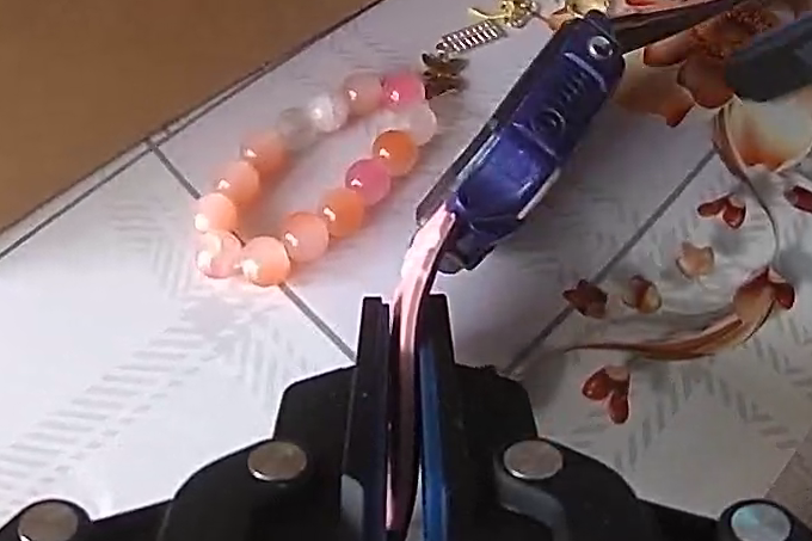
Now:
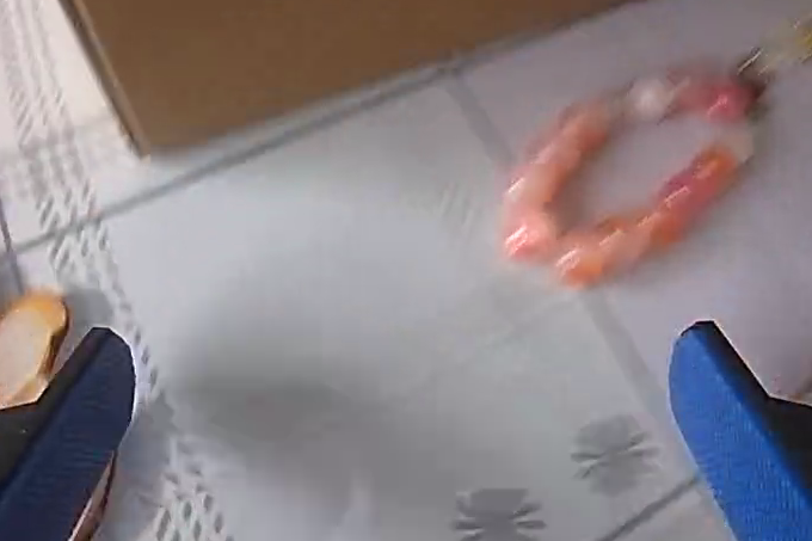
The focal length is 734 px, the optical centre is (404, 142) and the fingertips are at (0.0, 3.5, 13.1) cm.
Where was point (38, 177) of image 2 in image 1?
out of view
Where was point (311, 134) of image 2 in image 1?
[49, 224]
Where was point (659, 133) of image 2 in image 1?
[344, 136]
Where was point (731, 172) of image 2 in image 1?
[415, 151]
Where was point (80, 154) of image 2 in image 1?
out of view
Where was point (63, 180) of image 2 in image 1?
out of view
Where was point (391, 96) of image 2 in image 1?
[113, 175]
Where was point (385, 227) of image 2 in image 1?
[105, 282]
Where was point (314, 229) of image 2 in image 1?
[52, 299]
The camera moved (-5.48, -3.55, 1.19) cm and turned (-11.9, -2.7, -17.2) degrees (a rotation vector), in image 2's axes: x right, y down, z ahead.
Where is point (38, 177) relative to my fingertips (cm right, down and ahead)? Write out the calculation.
Same point in image 1: out of view, so can't triangulate
Depth: about 13.6 cm
Right of the camera: about -7.4 cm
Down from the camera: about 0.7 cm
From the fingertips = (right, down, depth) - fingertips = (-7.4, 0.7, 13.6) - (0.0, 3.5, 13.1) = (-7.4, -2.8, 0.5) cm
If I closed now, would that point be between the fingertips? no
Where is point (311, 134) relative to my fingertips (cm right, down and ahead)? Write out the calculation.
Same point in image 1: (49, 224)
Lens distortion: too large to triangulate
Depth: about 14.6 cm
Right of the camera = (x - centre x) * depth / focal length = (311 - 404) * 14.6 / 734 = -1.8 cm
Down from the camera = (y - centre y) * depth / focal length = (134 - 142) * 14.6 / 734 = -0.2 cm
From the fingertips = (right, down, depth) - fingertips = (-1.8, -0.2, 14.6) - (0.0, 3.5, 13.1) = (-1.8, -3.7, 1.5) cm
If I closed now, would that point be between the fingertips? no
